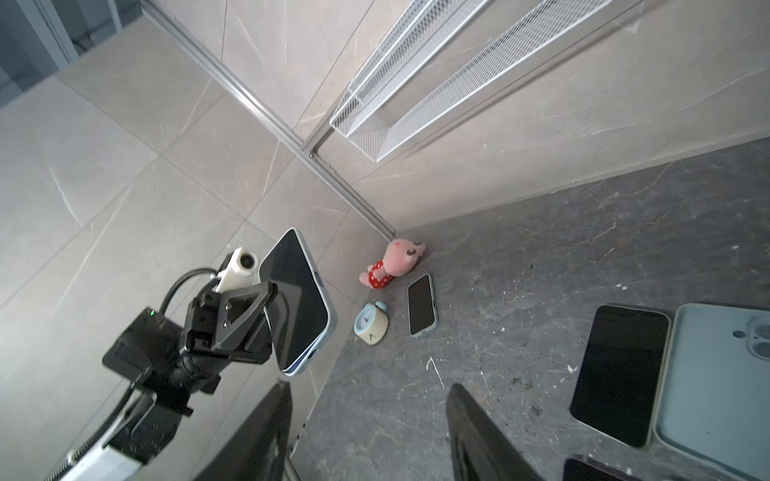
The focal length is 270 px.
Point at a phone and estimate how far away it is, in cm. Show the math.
Position in the image: (619, 378)
Edges: (607, 434), (633, 308)
Apparent span = √((633 − 607)² + (434 − 308)²) = 129 px
Actual span ≈ 14.4 cm
Distance = focal length × actual span / apparent span = 270 × 14.4 / 129 = 30.1 cm
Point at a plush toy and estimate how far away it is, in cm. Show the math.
Position in the image: (402, 253)
Edges: (371, 287), (413, 242)
Apparent span = √((413 − 371)² + (287 − 242)²) = 62 px
Actual span ≈ 18.2 cm
Distance = focal length × actual span / apparent span = 270 × 18.2 / 62 = 79.3 cm
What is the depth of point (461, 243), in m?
0.677
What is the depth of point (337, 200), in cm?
96.7
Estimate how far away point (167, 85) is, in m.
0.732
